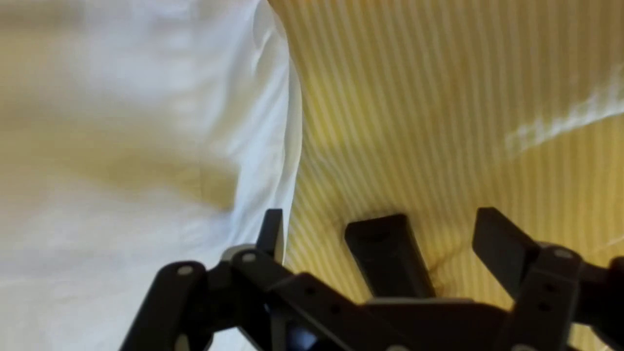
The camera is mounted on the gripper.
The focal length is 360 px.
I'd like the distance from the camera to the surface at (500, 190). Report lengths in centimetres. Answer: Roughly 26.8cm
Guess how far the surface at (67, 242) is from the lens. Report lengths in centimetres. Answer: Roughly 11.2cm
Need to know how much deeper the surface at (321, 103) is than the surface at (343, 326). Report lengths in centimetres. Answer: Roughly 16.0cm
